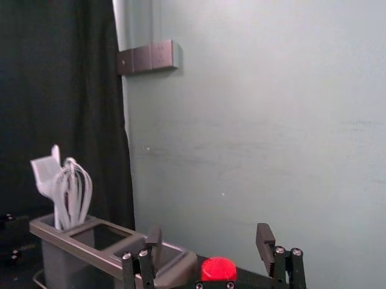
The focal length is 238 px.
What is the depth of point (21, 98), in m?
0.742
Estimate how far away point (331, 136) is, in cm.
62.4
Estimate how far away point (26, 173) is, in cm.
77.5
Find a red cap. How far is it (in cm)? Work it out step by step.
Position in the image: (218, 268)
Endpoints: (201, 269), (235, 268)
Apparent size = √((235 − 201)² + (269 − 268)²) = 34 px
Actual size ≈ 2.9 cm
Depth = focal length × actual size ÷ apparent size = 238 × 2.9 ÷ 34 = 20.3 cm
